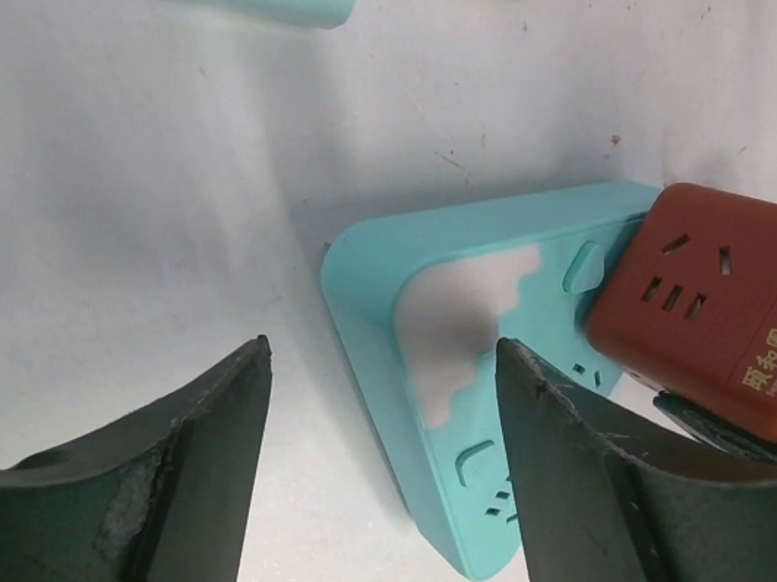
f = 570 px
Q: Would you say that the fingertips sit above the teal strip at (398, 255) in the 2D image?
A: no
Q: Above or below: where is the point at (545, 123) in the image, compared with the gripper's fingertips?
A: above
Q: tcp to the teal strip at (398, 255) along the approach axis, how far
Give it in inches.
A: 0.4 in
